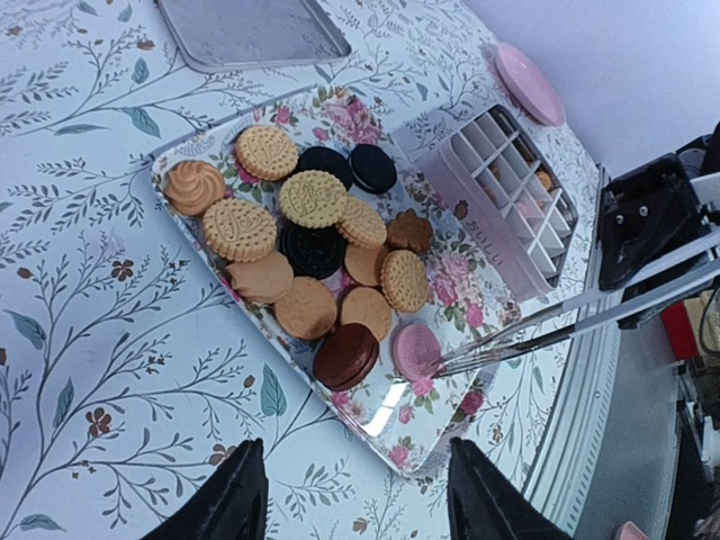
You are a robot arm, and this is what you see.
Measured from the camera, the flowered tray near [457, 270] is 13.5 in away.
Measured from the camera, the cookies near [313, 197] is 10.2 in away.
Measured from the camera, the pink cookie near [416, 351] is 11.3 in away.
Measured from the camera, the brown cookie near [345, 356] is 8.6 in away.
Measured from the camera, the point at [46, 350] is 6.4 in away.
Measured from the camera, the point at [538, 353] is 15.0 in away.
